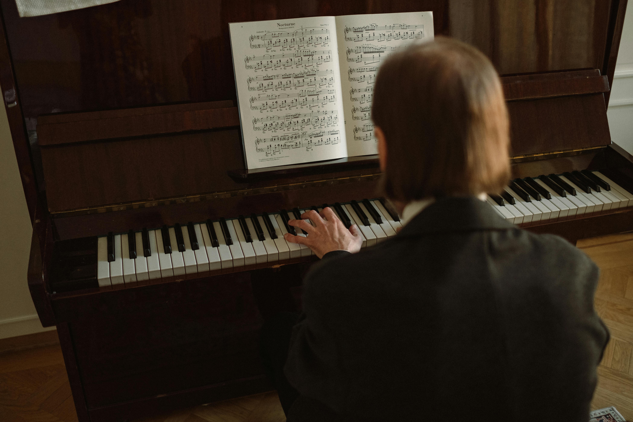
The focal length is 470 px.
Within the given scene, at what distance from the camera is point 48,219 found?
147cm

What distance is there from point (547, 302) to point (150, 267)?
1067 millimetres

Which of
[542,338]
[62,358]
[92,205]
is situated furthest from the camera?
[62,358]

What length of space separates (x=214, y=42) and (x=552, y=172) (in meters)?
1.39

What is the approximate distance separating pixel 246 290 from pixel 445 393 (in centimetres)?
87

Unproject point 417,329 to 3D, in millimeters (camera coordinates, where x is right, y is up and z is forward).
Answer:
(151, -179, 711)

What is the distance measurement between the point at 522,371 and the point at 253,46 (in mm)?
1231

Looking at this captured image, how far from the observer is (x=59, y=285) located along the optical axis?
4.32ft

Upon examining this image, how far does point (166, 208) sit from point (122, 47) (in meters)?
0.53

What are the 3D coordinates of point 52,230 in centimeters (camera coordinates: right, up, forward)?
(-82, -6, 146)

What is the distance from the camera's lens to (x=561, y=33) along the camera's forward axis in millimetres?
1844

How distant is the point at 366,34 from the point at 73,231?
1.16 meters

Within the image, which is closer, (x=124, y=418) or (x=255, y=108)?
(x=255, y=108)

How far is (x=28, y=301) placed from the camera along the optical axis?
222 cm

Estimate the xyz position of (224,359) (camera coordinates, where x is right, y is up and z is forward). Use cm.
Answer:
(-36, -59, 186)

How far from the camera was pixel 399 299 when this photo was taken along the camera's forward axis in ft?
2.31

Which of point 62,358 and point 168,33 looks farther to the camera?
point 62,358

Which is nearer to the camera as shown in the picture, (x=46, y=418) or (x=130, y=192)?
(x=130, y=192)

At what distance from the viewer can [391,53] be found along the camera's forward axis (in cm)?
145

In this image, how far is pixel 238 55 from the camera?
5.00 feet

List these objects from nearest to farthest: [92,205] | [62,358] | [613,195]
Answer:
[92,205] < [613,195] < [62,358]

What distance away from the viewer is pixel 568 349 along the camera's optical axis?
0.75 meters

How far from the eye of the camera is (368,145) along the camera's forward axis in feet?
5.47
